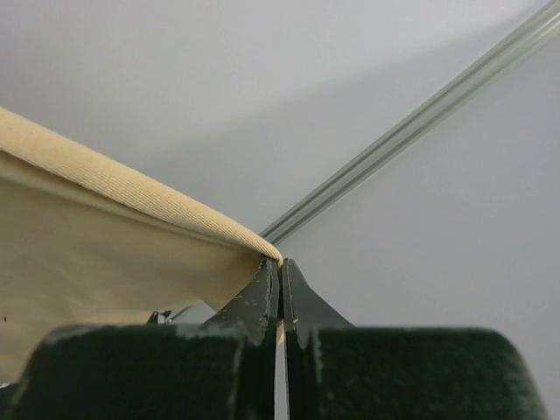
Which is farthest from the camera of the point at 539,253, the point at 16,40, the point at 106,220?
the point at 539,253

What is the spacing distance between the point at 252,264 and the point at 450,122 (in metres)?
0.486

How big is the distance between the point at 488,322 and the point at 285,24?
488mm

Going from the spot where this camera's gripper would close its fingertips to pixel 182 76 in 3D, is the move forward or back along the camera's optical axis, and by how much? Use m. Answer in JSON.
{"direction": "forward", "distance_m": 0.284}

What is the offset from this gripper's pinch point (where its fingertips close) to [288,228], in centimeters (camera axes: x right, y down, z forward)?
(1.1, 0.9, 50.6)

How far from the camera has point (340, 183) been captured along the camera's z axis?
59.5 cm

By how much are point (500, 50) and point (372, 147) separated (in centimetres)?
21.8

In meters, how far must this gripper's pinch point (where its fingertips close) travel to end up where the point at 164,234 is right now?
0.049

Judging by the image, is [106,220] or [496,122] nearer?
[106,220]

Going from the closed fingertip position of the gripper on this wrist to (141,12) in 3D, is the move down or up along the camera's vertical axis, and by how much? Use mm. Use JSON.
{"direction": "up", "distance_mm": 241}

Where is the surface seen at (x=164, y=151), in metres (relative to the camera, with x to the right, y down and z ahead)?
(-0.178, -0.093, 0.512)

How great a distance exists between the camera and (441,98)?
51.0cm

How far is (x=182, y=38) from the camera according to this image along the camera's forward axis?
399mm

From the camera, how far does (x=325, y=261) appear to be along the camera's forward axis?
0.620 meters

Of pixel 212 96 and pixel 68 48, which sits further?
pixel 212 96

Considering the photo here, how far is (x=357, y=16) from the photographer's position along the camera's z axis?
0.418 meters

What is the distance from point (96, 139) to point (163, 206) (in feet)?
1.408

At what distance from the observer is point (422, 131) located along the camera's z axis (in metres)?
0.535

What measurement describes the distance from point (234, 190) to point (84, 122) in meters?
0.244

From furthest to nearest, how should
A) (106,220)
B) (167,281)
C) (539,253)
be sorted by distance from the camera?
(539,253)
(167,281)
(106,220)

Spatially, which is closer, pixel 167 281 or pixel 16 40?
pixel 167 281

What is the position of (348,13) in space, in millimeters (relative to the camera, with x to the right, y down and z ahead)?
(79, -244, 414)

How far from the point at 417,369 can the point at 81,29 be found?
0.469 meters

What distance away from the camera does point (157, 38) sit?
15.55 inches

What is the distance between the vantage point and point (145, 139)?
1.611ft

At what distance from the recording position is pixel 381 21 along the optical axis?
42.8 cm

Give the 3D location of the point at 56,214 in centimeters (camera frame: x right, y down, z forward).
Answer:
(-8.9, 0.0, 13.2)
